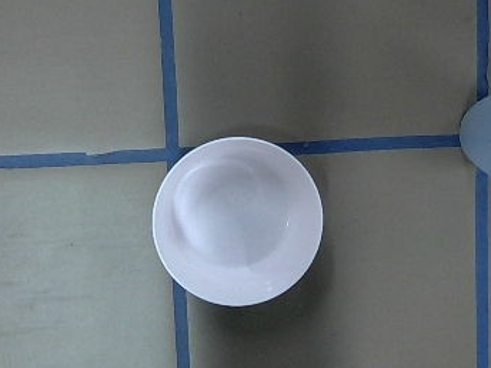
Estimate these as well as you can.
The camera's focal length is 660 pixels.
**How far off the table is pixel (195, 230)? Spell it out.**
zero millimetres

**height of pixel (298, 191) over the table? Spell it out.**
twenty-four millimetres

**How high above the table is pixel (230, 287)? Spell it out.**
twenty millimetres

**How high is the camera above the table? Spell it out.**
four hundred ninety-six millimetres

